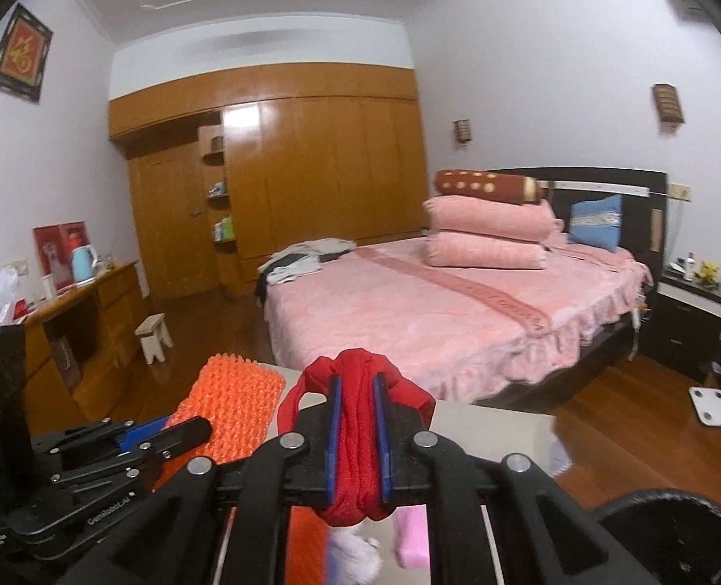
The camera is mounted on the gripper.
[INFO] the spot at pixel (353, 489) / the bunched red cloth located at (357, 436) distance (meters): 0.02
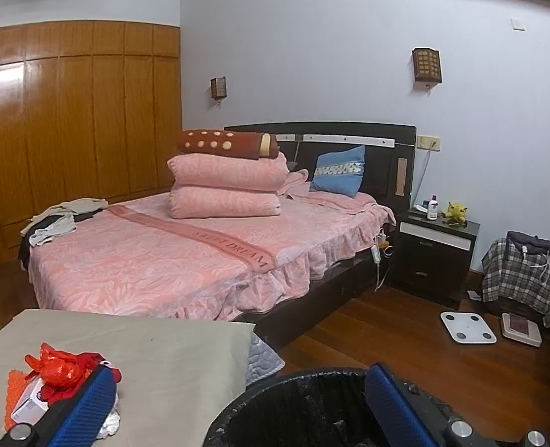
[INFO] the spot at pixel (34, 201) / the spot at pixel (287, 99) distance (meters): 2.69
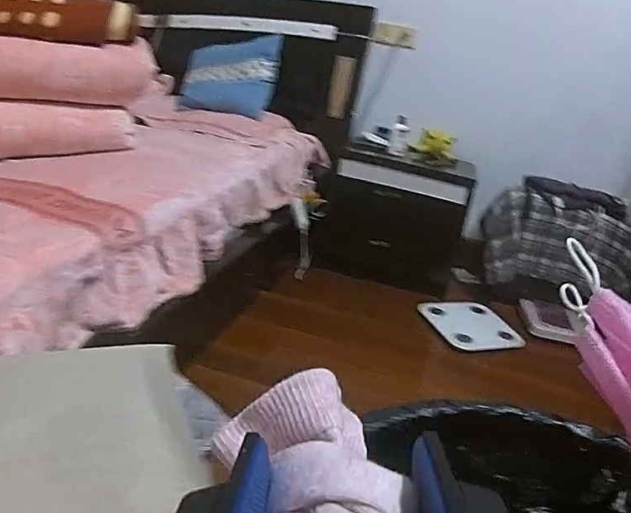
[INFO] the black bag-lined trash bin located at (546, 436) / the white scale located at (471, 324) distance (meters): 1.36
